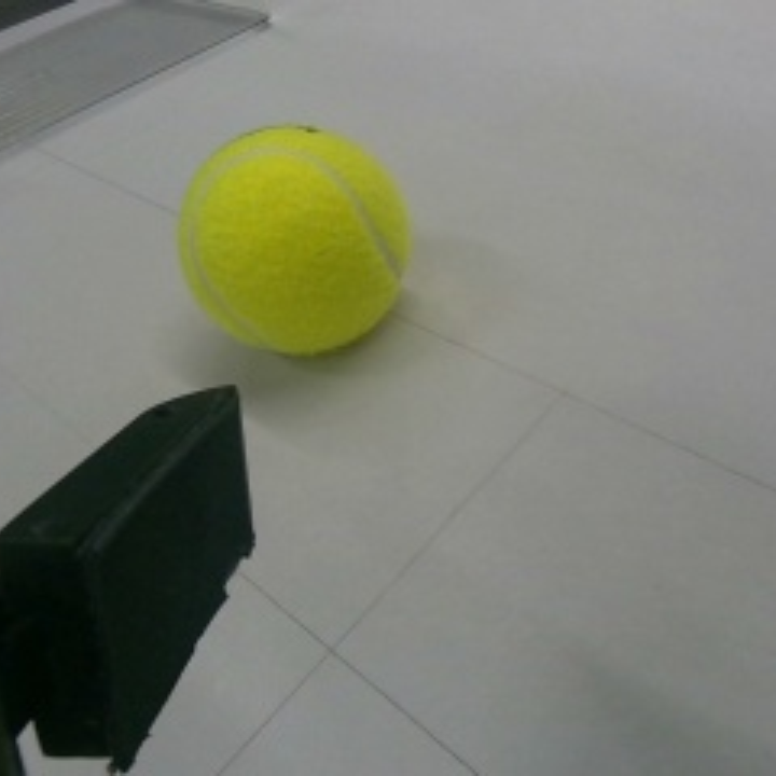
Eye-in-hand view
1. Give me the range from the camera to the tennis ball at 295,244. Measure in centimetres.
18.0cm.
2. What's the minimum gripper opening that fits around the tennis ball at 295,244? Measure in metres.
0.063m.
